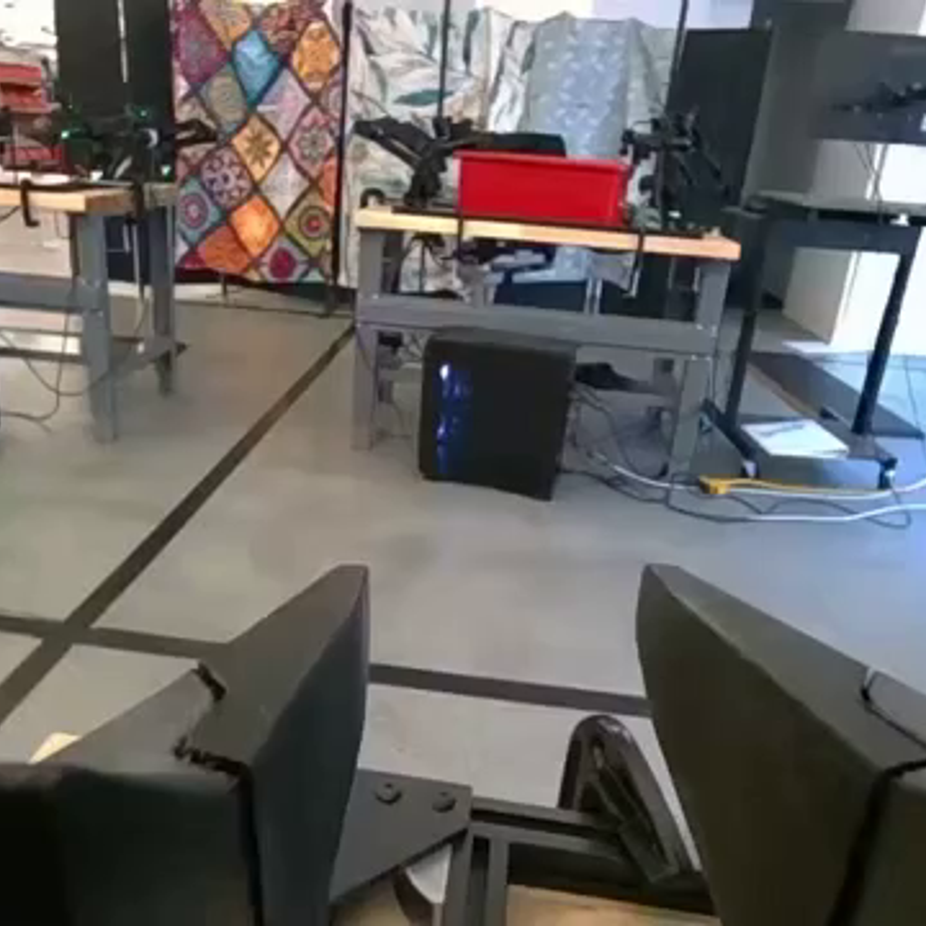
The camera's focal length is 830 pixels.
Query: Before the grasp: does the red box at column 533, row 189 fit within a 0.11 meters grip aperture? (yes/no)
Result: No
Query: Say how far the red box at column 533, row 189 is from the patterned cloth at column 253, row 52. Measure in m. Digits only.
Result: 2.83
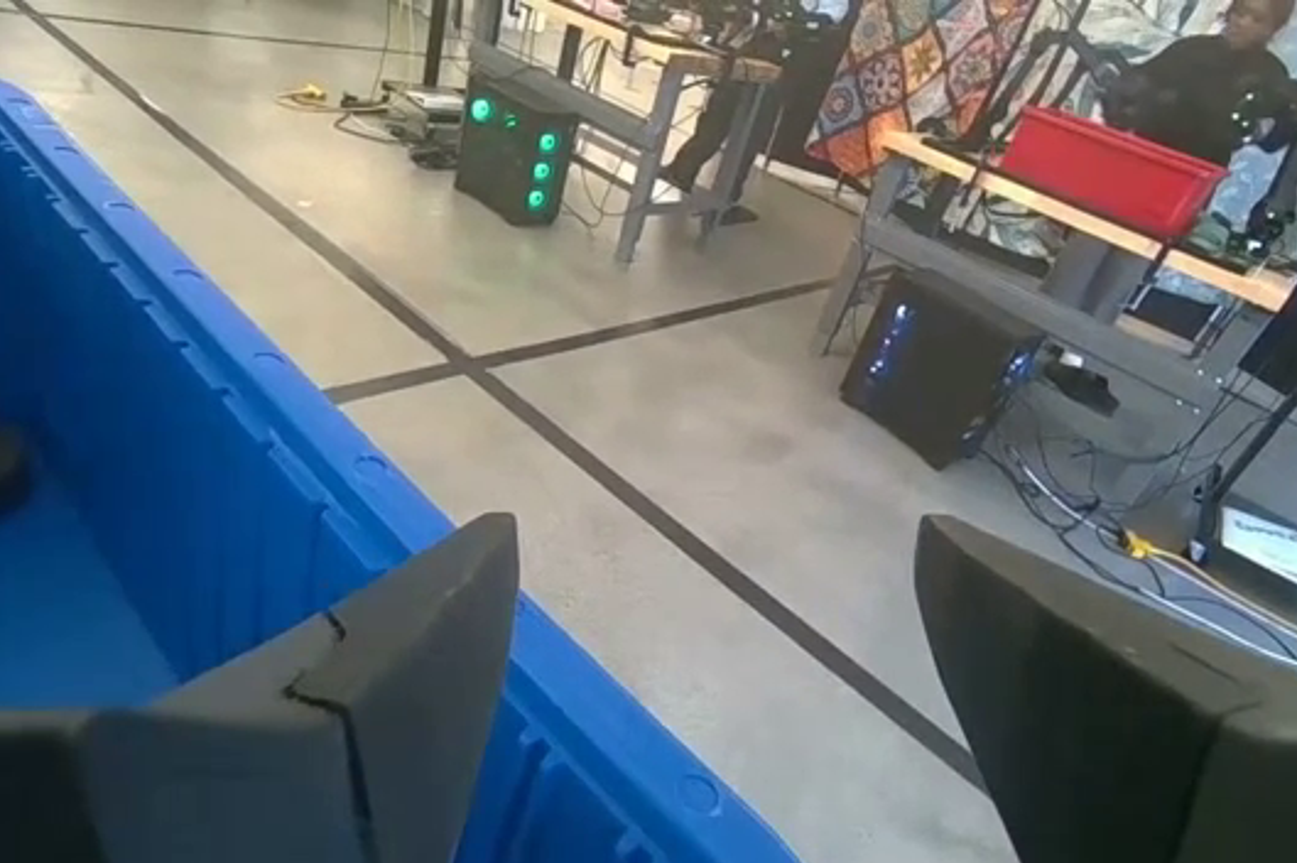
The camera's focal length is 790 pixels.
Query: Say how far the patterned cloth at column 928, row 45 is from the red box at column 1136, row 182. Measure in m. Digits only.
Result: 2.87
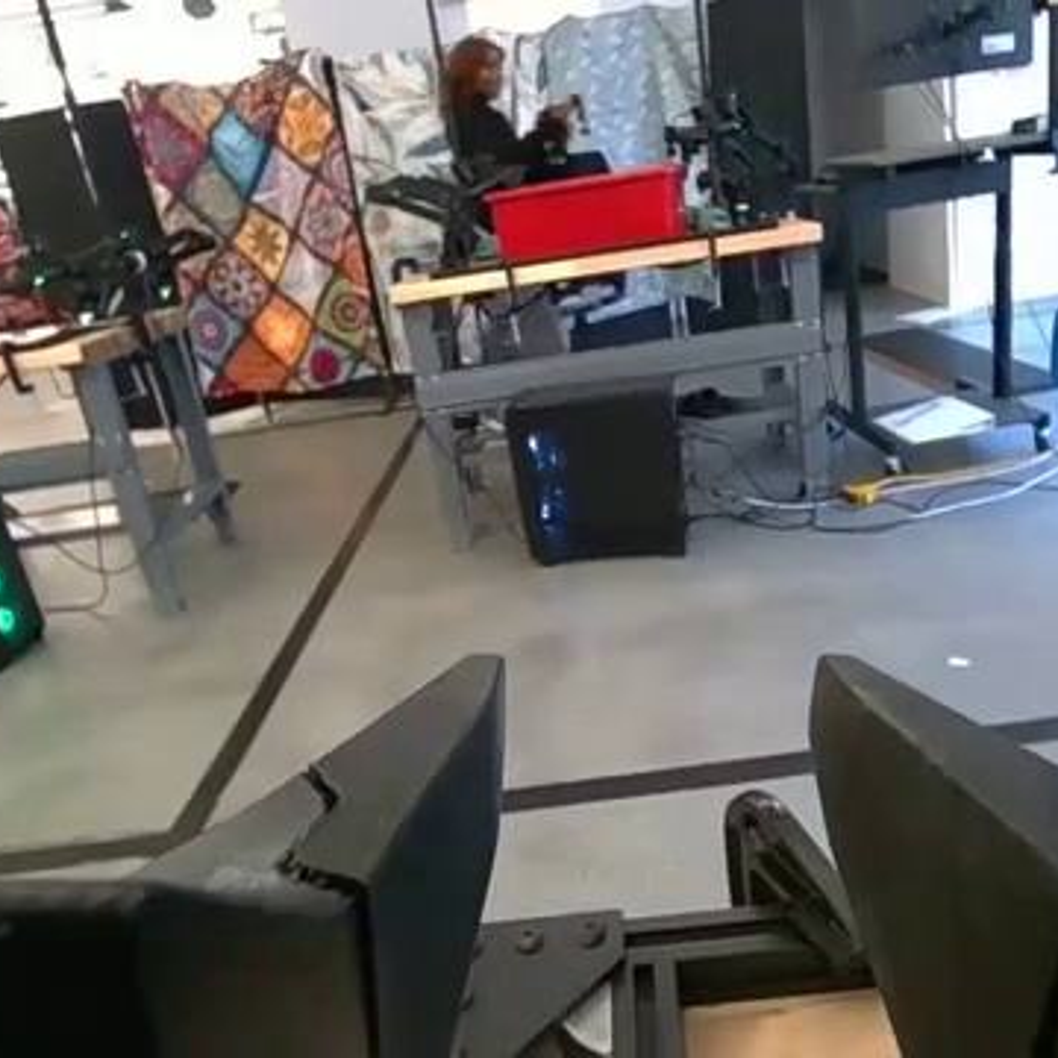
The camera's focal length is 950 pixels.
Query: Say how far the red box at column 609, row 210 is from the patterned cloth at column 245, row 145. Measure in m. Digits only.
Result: 2.84
